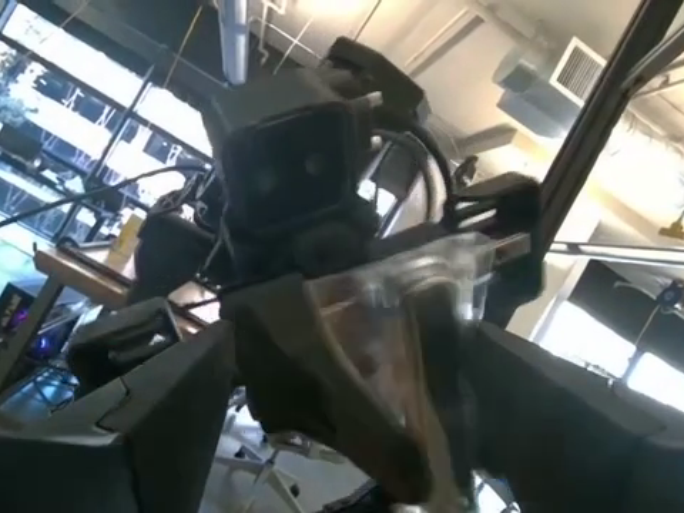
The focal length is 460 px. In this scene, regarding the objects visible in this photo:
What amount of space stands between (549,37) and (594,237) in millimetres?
1560

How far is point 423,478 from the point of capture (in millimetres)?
103

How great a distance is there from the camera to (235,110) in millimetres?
158

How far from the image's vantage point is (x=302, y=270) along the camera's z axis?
0.578 ft

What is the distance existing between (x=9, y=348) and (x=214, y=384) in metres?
1.987

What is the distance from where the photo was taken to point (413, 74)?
3.839 m

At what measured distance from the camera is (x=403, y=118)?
0.238 metres

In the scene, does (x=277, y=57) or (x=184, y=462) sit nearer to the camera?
(x=184, y=462)

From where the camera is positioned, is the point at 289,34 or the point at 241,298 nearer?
the point at 241,298

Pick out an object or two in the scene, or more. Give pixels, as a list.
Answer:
- packet (428,301)

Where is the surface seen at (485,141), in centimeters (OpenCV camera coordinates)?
(118.8, -95.7, 392.6)

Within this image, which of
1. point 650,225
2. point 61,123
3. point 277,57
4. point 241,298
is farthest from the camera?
point 277,57

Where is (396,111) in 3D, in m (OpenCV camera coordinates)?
(0.027, -0.073, 0.236)

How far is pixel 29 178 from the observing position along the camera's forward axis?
3.574 meters

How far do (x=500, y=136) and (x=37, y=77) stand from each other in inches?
153.07

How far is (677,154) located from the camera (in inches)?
103.08

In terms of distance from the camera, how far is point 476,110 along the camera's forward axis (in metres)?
3.855

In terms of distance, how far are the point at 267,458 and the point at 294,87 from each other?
9.491 feet
